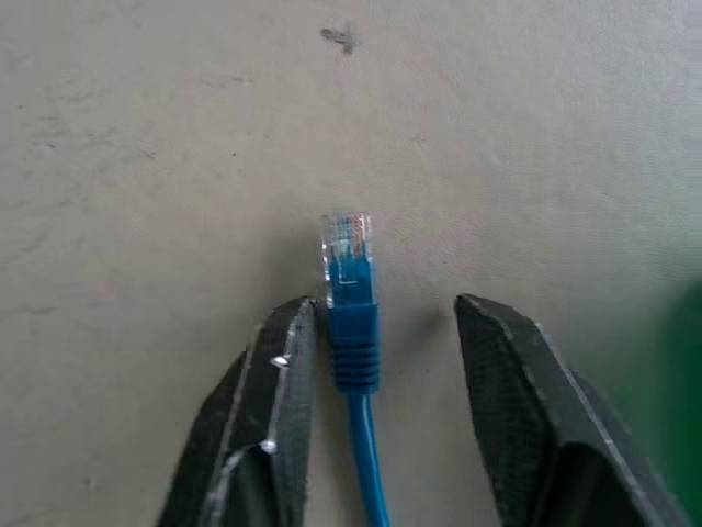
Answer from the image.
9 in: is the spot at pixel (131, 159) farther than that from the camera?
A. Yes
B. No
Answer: B.
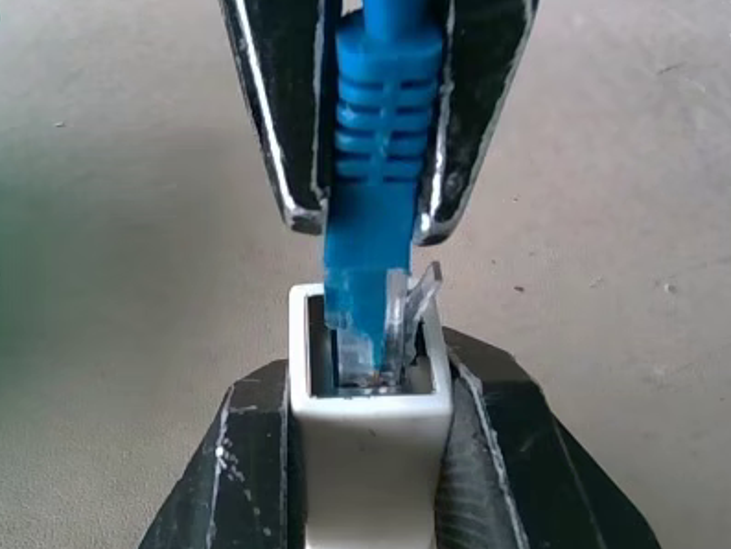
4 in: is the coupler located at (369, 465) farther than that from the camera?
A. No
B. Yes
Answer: A.
